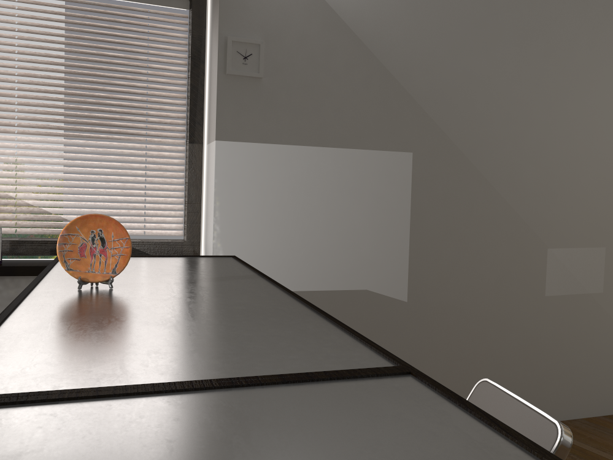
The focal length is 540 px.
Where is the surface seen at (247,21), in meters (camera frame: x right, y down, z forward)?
(-0.29, -1.03, 2.69)

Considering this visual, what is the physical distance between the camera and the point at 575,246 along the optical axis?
344cm

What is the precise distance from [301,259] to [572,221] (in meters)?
1.80

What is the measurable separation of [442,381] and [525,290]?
0.77 m

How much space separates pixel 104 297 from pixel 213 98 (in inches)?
66.2

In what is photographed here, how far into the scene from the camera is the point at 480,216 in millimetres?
3195

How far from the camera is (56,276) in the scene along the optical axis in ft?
5.19

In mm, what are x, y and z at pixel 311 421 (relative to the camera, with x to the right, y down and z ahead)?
(6, 224, 637)

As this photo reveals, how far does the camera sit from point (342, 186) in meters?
2.91

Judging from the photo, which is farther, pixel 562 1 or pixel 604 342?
pixel 604 342

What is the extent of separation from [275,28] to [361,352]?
2.20m

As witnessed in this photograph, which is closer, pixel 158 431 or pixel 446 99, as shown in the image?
pixel 158 431

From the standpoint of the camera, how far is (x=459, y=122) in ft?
10.2

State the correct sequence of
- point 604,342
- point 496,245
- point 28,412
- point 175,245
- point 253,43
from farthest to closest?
point 604,342
point 496,245
point 175,245
point 253,43
point 28,412

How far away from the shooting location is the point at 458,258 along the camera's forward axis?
3.17 m

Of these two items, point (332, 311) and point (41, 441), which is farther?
point (332, 311)

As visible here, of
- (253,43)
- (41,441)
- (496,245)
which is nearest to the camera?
(41,441)

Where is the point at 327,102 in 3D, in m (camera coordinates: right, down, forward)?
(0.11, -0.67, 2.85)

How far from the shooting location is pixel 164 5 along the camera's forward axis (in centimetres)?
283

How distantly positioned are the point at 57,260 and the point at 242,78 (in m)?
1.30

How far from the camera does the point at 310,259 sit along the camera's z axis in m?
2.88

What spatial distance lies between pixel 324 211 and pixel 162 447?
2.36m

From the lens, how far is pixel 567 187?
338 centimetres
